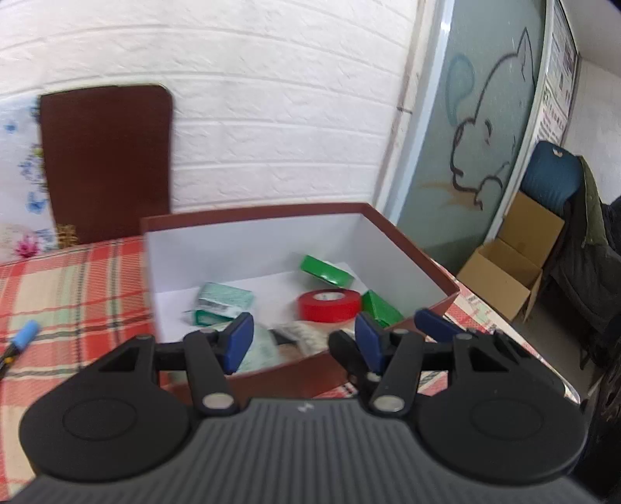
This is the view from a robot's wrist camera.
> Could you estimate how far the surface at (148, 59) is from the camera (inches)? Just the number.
11.9
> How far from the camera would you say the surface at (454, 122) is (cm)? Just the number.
68.7
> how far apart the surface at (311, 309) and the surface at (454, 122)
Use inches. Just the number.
28.1
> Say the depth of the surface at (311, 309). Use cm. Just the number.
30.7
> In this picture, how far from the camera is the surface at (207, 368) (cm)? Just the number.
7.4
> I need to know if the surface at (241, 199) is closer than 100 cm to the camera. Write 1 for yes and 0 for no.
1
